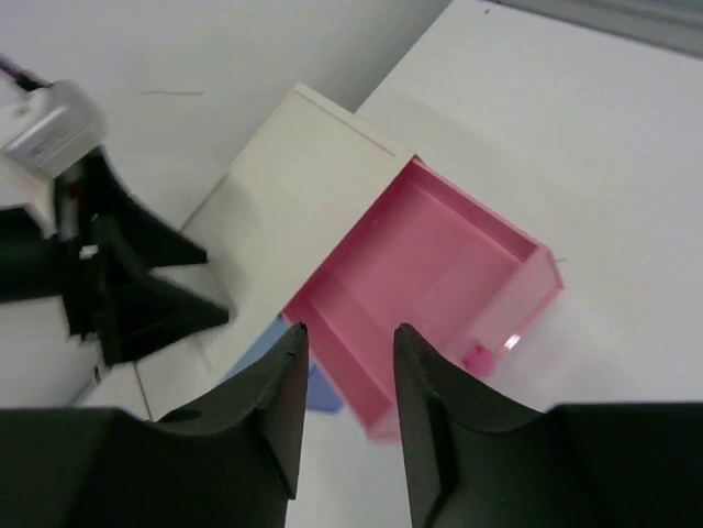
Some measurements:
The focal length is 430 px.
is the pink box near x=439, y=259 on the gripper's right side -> yes
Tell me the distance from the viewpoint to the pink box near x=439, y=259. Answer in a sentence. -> Its depth is about 34.3cm.
